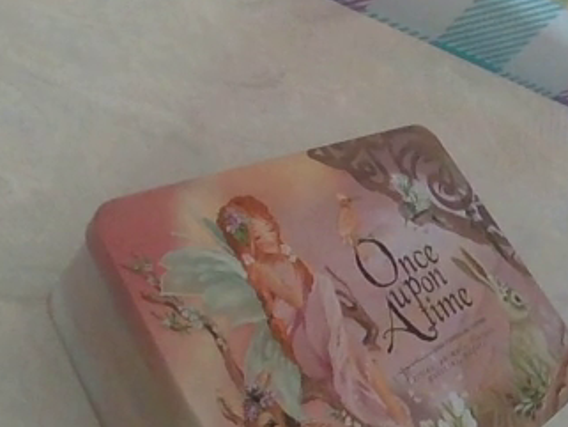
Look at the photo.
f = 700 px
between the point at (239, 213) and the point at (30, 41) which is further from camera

The point at (30, 41)

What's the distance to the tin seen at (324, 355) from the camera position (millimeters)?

Around 306 mm

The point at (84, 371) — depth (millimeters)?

Around 323 mm

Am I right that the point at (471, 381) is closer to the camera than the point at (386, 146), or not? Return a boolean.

True

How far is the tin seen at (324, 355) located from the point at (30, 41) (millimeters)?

Around 269 mm

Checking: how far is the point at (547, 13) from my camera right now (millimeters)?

Around 691 mm

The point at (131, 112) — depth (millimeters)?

Around 434 mm

